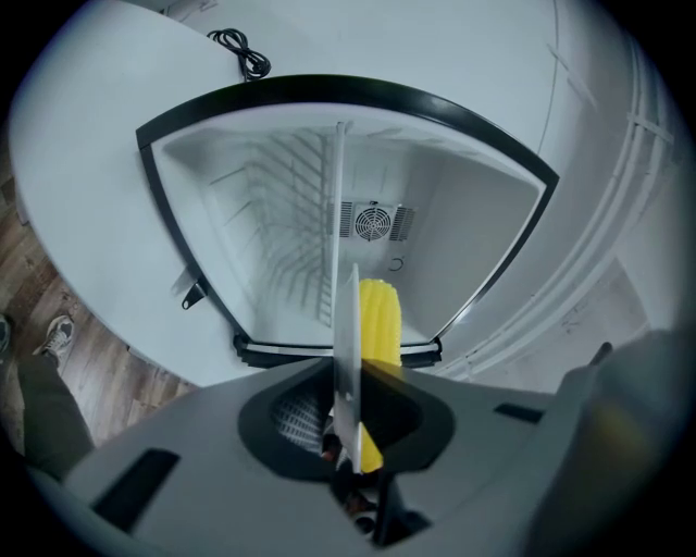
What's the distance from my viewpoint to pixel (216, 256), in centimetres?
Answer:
19.4
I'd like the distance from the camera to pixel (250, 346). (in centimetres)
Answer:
32.4
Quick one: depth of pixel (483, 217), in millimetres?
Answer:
202
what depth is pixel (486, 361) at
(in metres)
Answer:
1.426
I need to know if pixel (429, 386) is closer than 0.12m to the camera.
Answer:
Yes
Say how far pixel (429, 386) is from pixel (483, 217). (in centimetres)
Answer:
26.6
